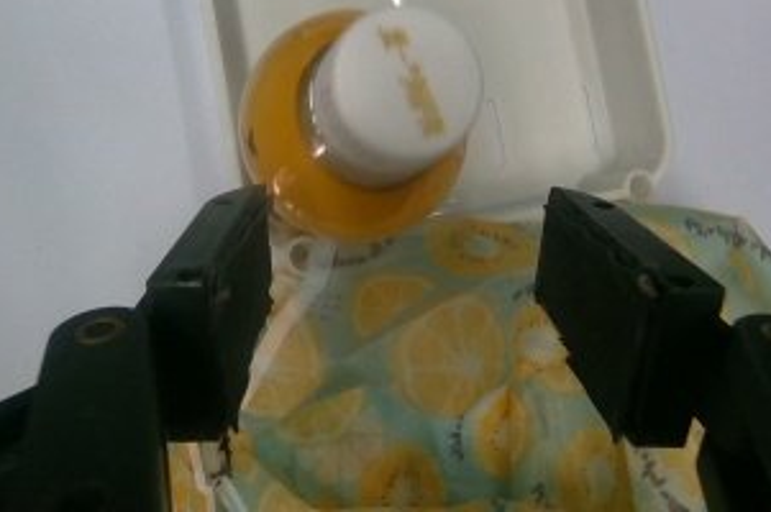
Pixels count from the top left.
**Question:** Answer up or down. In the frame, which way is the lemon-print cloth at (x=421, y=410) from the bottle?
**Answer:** down

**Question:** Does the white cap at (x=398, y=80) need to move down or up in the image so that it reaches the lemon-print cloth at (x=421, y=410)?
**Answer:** down

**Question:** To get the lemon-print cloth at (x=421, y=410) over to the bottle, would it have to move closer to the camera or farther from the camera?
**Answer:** closer

